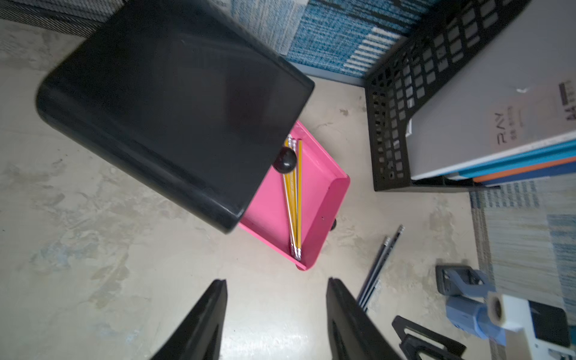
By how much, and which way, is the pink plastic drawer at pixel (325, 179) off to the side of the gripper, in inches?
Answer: 3.3 inches right.
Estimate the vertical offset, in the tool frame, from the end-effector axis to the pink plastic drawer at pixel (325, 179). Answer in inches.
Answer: 3.6 inches down.
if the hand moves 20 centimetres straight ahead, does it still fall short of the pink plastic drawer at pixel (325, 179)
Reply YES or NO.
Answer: YES.
